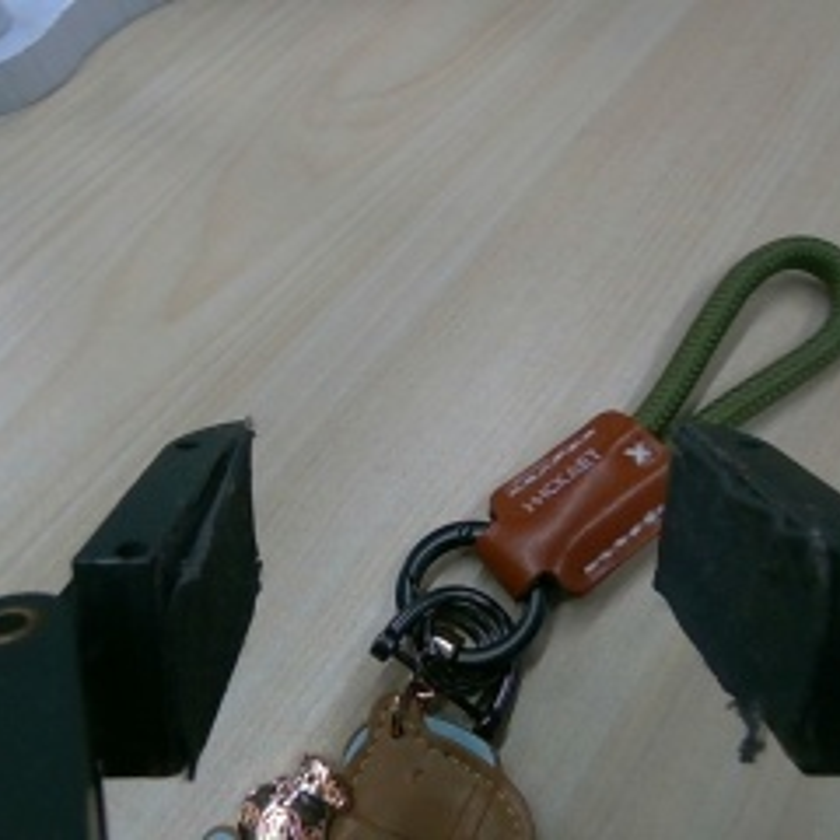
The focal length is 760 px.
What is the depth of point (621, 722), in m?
0.127
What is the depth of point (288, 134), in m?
0.217
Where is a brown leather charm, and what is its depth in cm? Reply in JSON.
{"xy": [575, 509], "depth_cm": 13.4}
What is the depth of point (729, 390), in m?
0.150
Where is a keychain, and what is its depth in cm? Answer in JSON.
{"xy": [418, 785], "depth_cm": 12.1}
